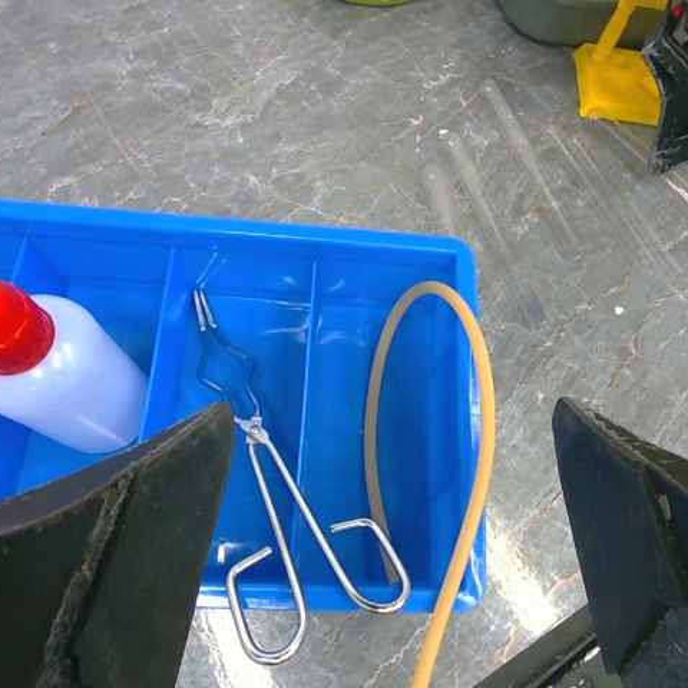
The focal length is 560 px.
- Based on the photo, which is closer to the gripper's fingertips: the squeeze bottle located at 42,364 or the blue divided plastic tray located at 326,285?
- The squeeze bottle.
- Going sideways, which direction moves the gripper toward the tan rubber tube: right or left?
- Right.
